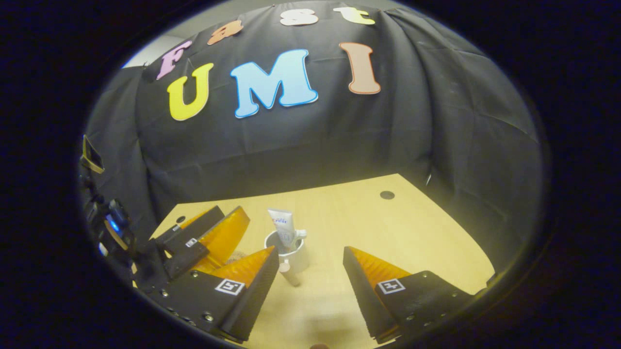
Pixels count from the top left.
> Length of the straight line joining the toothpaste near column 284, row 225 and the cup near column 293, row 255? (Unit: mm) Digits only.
61
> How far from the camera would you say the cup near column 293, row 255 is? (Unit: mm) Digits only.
230
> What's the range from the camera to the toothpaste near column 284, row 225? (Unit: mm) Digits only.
245
